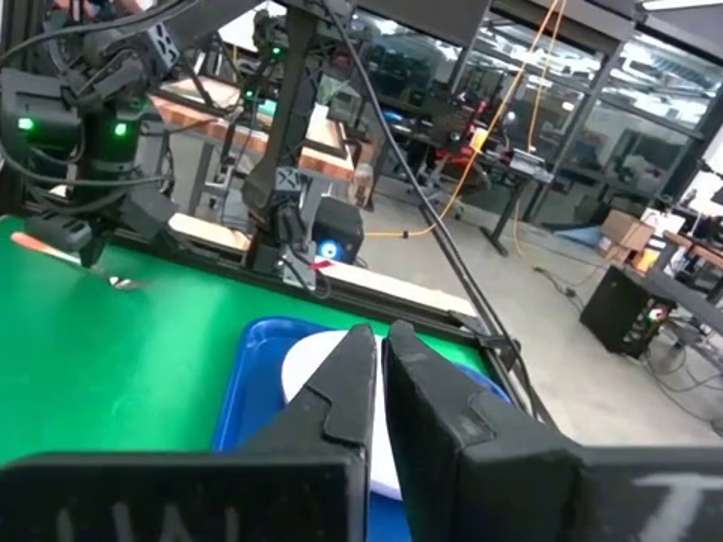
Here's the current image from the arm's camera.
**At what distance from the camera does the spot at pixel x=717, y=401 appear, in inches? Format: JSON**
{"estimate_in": 118.2}

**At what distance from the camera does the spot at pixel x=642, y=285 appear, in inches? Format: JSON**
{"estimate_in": 126.3}

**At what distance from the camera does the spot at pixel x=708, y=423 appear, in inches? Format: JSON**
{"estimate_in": 110.6}

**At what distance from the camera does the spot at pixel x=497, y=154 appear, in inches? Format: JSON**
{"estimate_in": 154.4}

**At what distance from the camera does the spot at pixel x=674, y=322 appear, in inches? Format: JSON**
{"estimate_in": 132.6}

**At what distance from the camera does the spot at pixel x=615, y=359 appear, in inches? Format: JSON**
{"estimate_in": 124.7}

